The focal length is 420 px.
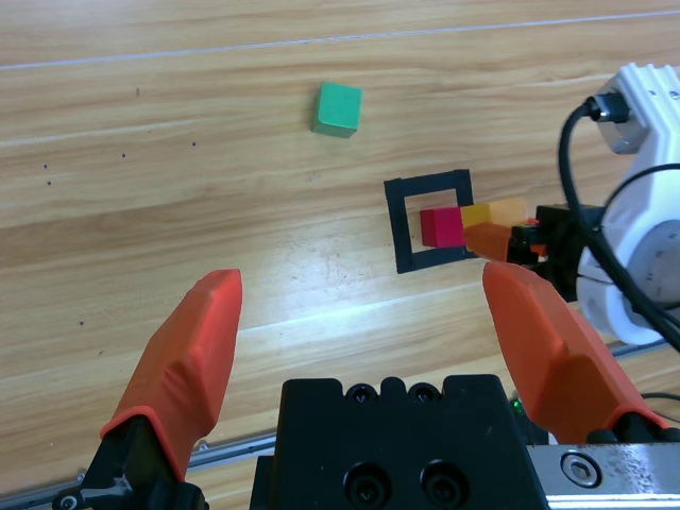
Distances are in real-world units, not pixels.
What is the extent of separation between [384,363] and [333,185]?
0.205m

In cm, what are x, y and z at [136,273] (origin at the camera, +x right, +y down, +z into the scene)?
(-20.0, 1.5, 41.1)

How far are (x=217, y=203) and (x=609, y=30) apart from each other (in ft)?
1.654

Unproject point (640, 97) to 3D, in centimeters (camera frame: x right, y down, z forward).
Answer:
(18.0, -9.7, 24.8)

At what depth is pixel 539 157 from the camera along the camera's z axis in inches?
19.29

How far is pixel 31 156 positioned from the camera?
38.6cm

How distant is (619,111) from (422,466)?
0.909 feet

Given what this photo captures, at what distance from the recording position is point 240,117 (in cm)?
42.1

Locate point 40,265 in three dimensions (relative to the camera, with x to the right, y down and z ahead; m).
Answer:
(-0.283, 0.007, 0.393)

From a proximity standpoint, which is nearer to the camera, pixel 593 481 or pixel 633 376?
pixel 593 481

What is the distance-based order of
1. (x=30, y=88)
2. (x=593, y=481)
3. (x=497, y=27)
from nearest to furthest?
1. (x=593, y=481)
2. (x=30, y=88)
3. (x=497, y=27)

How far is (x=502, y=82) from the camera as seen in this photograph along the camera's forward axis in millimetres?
474

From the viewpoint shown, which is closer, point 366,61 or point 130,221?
point 130,221

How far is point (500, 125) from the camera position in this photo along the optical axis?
1.568ft

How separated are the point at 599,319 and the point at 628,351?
0.341m

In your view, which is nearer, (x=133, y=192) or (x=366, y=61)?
(x=133, y=192)

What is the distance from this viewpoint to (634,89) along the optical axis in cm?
24.9

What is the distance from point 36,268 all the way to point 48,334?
0.211 ft

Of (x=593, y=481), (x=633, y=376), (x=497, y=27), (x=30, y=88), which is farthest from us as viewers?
(x=633, y=376)

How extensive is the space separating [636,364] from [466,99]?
405mm

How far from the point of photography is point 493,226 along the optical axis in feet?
1.126

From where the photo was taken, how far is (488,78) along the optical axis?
471 millimetres

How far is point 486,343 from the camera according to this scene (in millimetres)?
492
